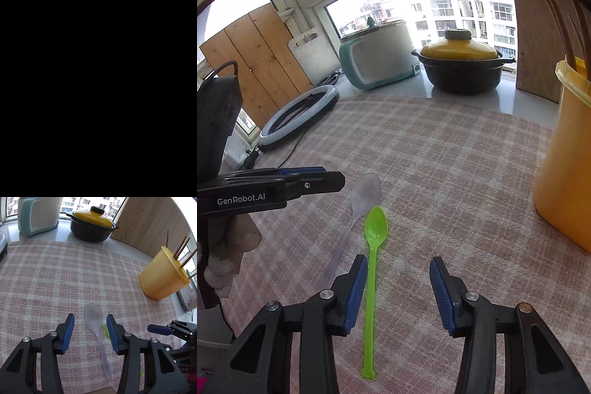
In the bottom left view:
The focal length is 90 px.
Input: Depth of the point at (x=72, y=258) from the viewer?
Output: ~0.218 metres
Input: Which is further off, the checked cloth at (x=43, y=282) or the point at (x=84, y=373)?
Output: The checked cloth at (x=43, y=282)
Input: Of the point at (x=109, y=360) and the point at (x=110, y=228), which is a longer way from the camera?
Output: The point at (x=110, y=228)
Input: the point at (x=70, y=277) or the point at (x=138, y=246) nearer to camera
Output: The point at (x=70, y=277)
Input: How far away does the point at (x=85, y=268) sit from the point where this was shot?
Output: ~0.218 metres
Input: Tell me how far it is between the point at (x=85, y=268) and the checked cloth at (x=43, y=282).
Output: ~0.103 metres
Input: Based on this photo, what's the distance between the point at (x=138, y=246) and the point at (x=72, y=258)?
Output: ~0.396 metres
